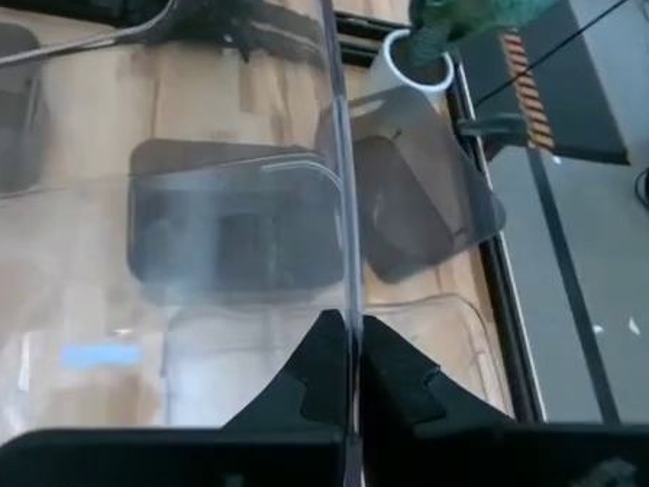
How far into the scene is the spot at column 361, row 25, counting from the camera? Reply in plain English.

Along the camera's viewing axis, the spot at column 361, row 25 is 0.657 m out.

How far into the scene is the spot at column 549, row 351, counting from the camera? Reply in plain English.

Along the camera's viewing axis, the spot at column 549, row 351 is 1.592 m out.

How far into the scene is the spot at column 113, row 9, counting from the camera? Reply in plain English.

Along the camera's viewing axis, the spot at column 113, row 9 is 0.535 m out.

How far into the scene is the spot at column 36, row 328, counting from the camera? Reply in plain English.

Along the camera's viewing axis, the spot at column 36, row 328 is 0.371 m out.

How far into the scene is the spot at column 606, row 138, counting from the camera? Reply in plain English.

Along the camera's viewing axis, the spot at column 606, row 138 is 2.191 m out.

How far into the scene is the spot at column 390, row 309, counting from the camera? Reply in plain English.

Along the camera's viewing axis, the spot at column 390, row 309 is 0.512 m out.

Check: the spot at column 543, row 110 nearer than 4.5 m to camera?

Yes

